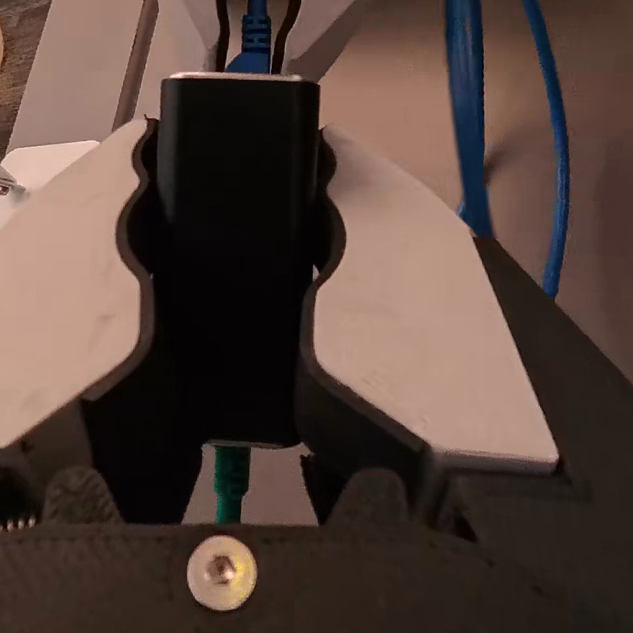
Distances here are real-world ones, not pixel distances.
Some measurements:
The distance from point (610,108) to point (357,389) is 28.6 centimetres.
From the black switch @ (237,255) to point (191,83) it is 3.0 centimetres.
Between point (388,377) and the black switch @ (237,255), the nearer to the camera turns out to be point (388,377).
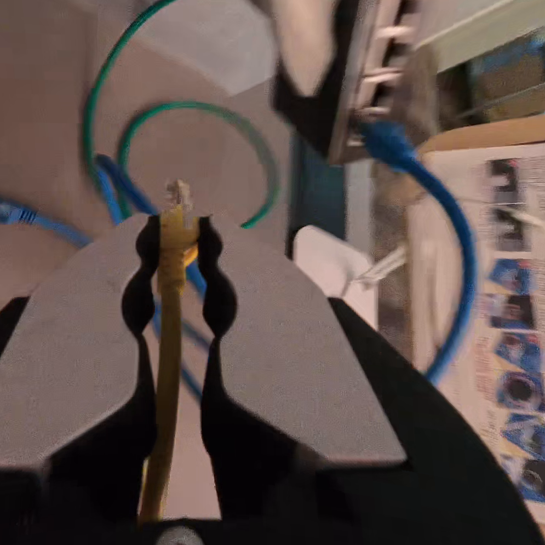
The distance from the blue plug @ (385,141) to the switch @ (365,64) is 3.2 centimetres.
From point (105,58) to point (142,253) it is 30.5 centimetres.
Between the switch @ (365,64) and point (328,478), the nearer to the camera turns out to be point (328,478).
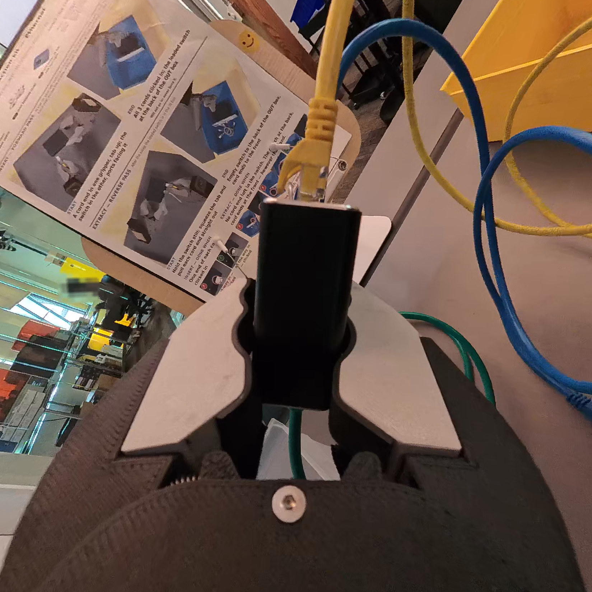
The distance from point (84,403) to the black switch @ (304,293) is 392.7 centimetres.
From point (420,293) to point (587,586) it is 26.7 centimetres.
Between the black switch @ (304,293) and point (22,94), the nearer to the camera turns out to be the black switch @ (304,293).
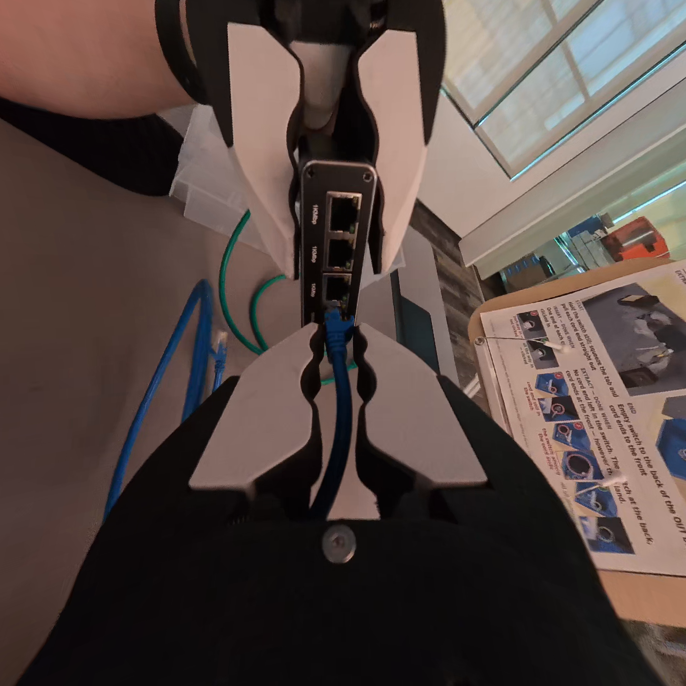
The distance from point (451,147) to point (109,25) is 309.8 centimetres.
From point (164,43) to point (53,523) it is 32.5 centimetres.
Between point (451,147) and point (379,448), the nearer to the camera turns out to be point (379,448).
